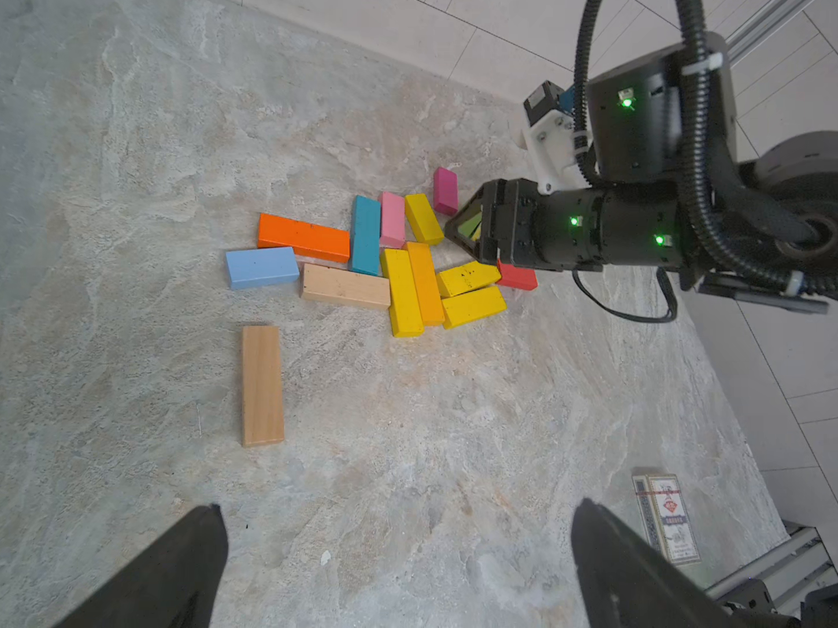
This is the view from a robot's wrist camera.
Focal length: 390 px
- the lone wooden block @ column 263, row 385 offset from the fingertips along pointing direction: 17.7 cm
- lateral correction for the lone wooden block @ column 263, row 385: left
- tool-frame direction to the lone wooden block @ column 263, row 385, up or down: down
